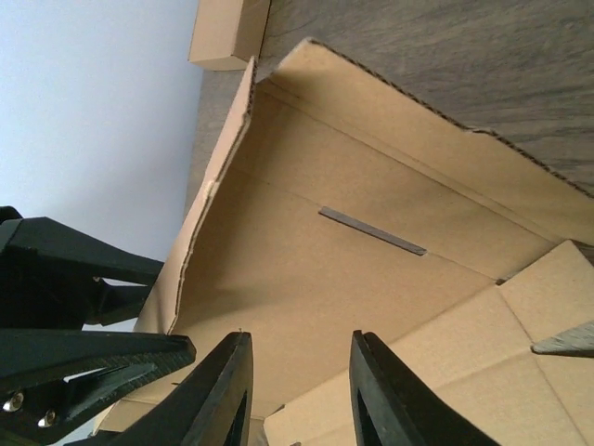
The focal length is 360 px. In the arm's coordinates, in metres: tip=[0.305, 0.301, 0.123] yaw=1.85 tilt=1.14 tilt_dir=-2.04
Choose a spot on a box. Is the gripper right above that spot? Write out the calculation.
Box: at (452, 259)
Spot straight below the gripper: (519, 337)
Gap right in the image ≈ -0.006 m
Gap up in the image ≈ 0.031 m
Image right, in the arm's axes = (cos(yaw), sin(yaw)) = (cos(1.85), sin(1.85)) = (-0.276, 0.961)
Image up, in the arm's axes = (-sin(yaw), cos(yaw)) = (-0.961, -0.276)
Move = gap right · image right + gap up · image up = -0.006 · (-0.276, 0.961) + 0.031 · (-0.961, -0.276) = (-0.028, -0.014) m
Goal = tip + move = (0.305, 0.301) + (-0.028, -0.014) = (0.277, 0.287) m
Length of the move = √((-0.028)² + (-0.014)²) = 0.031 m
Lined up (within 0.02 m)? 0.031 ≥ 0.02, so no
